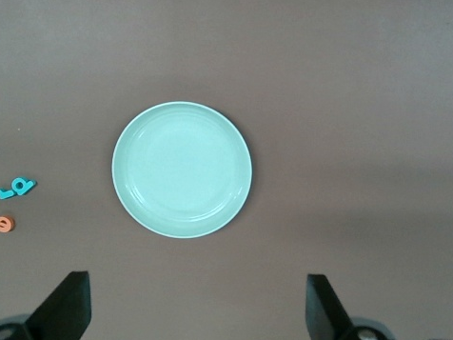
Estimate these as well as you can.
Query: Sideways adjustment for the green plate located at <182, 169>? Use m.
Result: 0.049 metres left
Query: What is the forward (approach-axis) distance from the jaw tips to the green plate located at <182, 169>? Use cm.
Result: around 37.6 centimetres
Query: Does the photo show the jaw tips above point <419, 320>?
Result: yes
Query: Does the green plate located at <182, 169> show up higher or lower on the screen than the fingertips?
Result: higher
